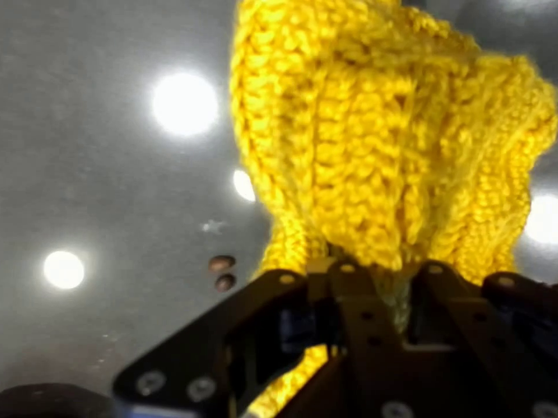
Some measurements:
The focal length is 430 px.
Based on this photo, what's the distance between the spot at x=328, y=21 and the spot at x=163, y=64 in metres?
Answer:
about 0.107 metres
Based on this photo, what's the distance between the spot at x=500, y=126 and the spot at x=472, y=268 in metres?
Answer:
about 0.050 metres
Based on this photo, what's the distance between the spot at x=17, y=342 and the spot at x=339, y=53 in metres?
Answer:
about 0.262 metres
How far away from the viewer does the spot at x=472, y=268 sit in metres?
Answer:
about 0.150 metres
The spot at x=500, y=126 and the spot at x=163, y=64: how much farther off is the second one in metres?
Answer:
about 0.069 metres
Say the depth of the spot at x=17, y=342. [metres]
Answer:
about 0.270 metres
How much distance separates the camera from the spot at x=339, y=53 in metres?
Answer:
about 0.132 metres
